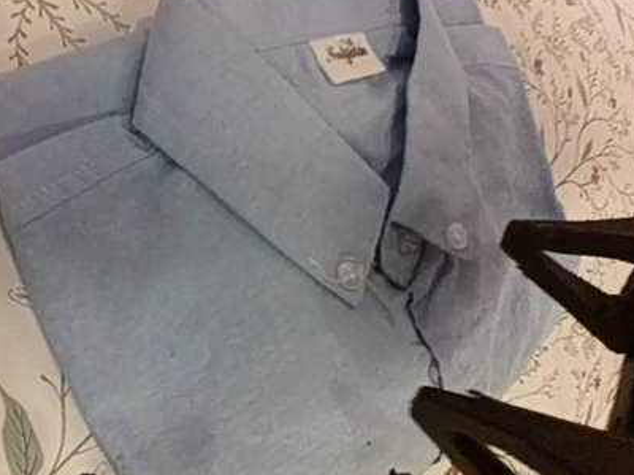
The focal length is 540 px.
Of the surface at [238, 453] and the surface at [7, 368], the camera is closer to the surface at [7, 368].
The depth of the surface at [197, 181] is 0.162 m.
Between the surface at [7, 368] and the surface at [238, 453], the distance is 0.084 m.
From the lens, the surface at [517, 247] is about 0.213 m away.
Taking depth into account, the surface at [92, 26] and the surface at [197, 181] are 0.072 m apart.
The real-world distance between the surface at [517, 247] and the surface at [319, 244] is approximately 0.087 m.
